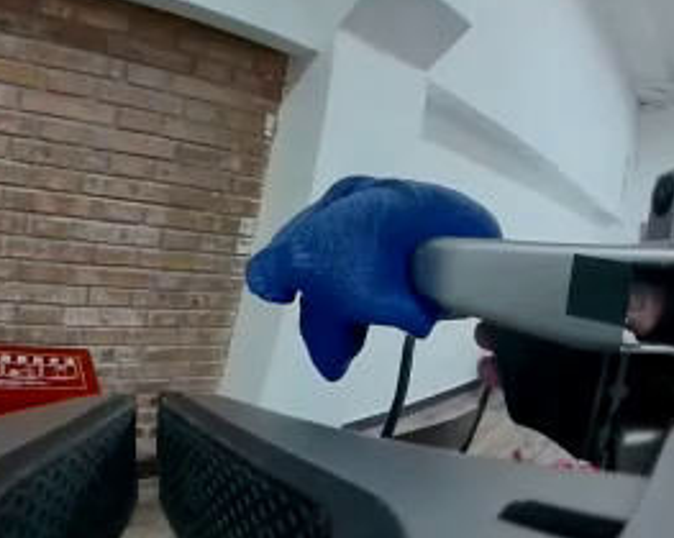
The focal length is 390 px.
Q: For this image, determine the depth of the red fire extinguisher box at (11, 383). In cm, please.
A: about 61.1 centimetres
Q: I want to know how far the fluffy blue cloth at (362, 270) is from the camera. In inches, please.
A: about 6.1 inches
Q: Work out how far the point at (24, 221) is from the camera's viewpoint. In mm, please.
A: about 684 millimetres
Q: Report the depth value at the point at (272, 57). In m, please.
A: about 1.059 metres
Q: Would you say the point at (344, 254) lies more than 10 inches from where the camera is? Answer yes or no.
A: no
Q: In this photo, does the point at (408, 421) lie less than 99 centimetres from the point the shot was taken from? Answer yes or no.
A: no
